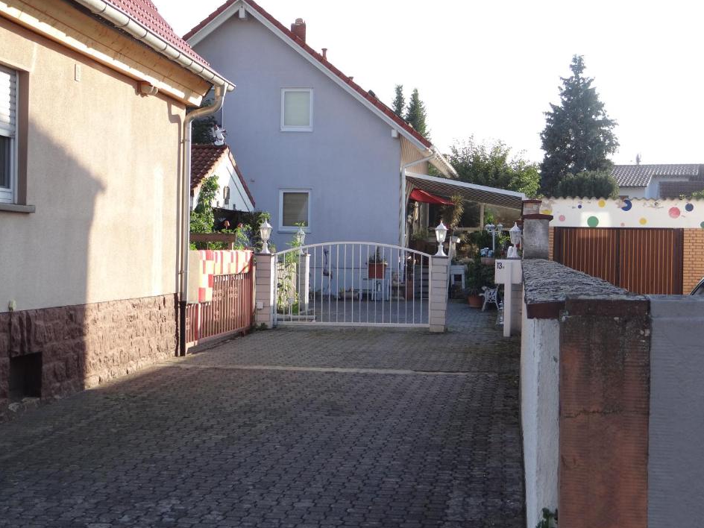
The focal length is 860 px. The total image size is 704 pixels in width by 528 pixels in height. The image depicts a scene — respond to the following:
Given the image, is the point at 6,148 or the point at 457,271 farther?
the point at 457,271

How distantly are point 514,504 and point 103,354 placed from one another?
5714mm

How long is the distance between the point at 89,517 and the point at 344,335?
1056cm

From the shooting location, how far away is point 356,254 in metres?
23.9

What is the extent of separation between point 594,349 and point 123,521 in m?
3.26

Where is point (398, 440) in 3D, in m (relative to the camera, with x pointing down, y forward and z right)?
(1.48, 7.25, 0.39)

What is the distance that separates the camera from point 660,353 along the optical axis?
2.93 metres

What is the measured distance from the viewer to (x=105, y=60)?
9370 millimetres

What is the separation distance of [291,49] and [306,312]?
9876 mm

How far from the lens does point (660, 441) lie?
9.61 ft

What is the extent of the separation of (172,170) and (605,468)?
9.51m

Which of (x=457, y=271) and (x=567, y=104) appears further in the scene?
(x=567, y=104)

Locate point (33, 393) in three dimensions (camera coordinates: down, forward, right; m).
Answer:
(1.25, 8.38, -3.09)

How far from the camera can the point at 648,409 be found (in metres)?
2.94

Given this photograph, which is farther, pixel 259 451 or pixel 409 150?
pixel 409 150

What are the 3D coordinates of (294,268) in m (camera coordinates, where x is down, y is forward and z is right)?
(0.08, 17.27, -1.14)

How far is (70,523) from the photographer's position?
5.01 meters

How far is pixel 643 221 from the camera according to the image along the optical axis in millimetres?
22132

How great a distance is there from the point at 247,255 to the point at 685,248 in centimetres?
1111

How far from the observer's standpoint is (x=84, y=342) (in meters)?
9.23

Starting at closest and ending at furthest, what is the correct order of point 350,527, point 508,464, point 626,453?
point 626,453
point 350,527
point 508,464

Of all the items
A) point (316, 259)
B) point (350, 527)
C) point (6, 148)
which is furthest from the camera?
point (316, 259)

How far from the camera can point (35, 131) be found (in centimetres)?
820
